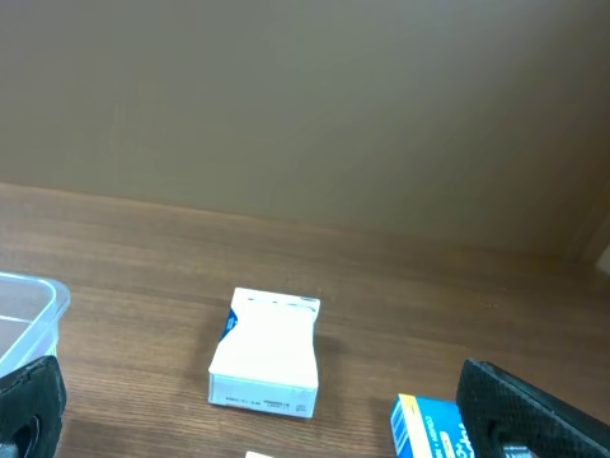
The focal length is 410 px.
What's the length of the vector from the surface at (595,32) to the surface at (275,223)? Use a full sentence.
The surface at (275,223) lies at a distance from the surface at (595,32) of about 46.6 centimeters.
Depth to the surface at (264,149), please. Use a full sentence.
The scene depth at the surface at (264,149) is 55.9 centimeters.
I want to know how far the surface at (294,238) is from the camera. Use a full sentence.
Looking through the camera, the surface at (294,238) is about 58.5 centimeters away.
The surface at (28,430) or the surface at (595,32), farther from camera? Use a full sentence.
Ranking the surface at (28,430) and the surface at (595,32) by depth, the farther comes out as the surface at (595,32).
